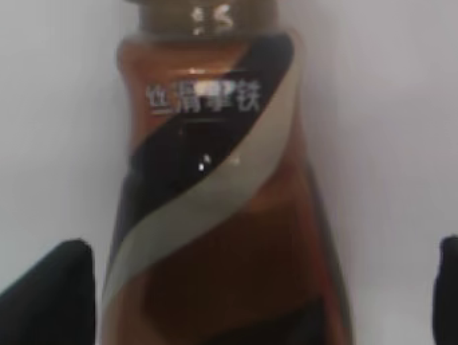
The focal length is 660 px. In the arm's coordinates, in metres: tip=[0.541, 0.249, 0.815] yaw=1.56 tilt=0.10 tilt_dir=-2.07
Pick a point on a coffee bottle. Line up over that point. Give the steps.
Coffee bottle: pixel (218, 254)
Spot straight below the gripper: (264, 286)
Offset right in the image ≈ -0.008 m
Offset up in the image ≈ 0.006 m
Image right, in the arm's axes = (cos(yaw), sin(yaw)) = (cos(1.56), sin(1.56)) = (0.011, 1.000)
Image up, in the arm's axes = (-sin(yaw), cos(yaw)) = (-1.000, 0.011)
Move = offset right × image right + offset up × image up = -0.008 × (0.011, 1.000) + 0.006 × (-1.000, 0.011) = (-0.006, -0.008) m
Goal = tip + move = (0.541, 0.249) + (-0.006, -0.008) = (0.535, 0.241) m
Length of the move = √((-0.006)² + (-0.008)²) = 0.010 m
Lined up to begin with (within 0.02 m)? 0.010 < 0.02, so yes
